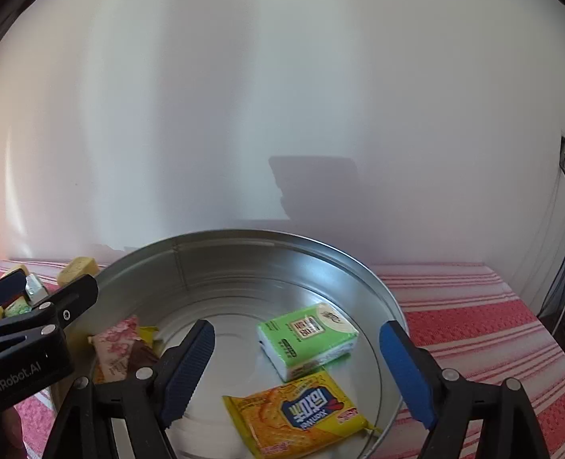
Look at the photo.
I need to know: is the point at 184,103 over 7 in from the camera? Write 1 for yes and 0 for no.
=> 1
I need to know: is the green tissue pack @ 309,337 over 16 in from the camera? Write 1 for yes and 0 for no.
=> 0
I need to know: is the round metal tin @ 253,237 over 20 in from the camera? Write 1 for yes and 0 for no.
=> 0
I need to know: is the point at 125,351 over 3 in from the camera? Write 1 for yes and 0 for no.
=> 1
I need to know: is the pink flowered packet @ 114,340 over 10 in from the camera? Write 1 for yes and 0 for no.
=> 0
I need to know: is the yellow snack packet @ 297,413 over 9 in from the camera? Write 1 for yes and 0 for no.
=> 0
